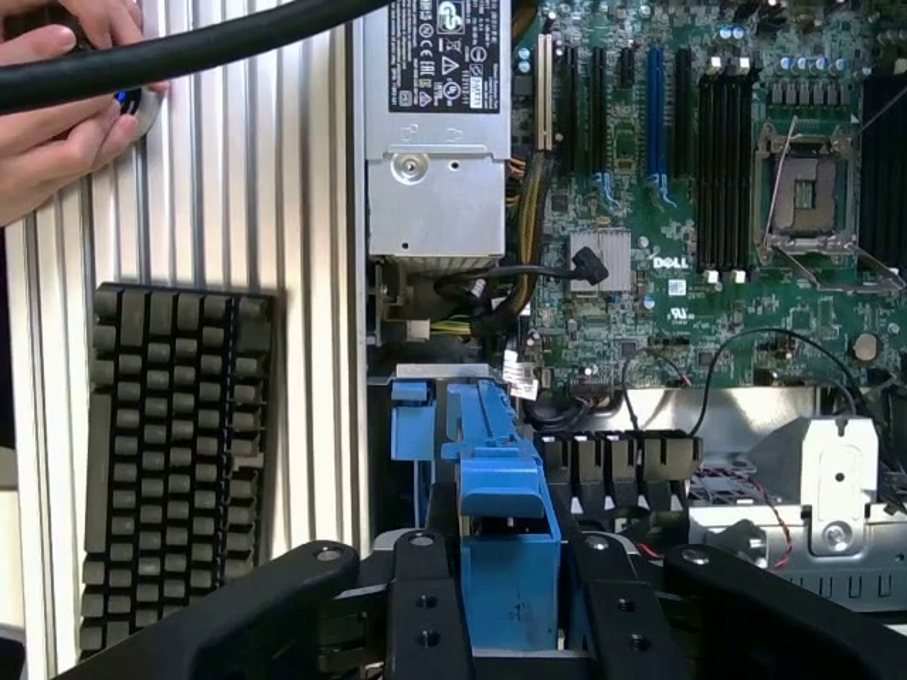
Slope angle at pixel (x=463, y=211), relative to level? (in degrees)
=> 1 deg
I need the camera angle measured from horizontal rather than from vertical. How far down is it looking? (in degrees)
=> 87 deg
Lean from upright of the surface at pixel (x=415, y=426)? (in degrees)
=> 86 deg
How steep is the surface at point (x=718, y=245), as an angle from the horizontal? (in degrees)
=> 6 deg
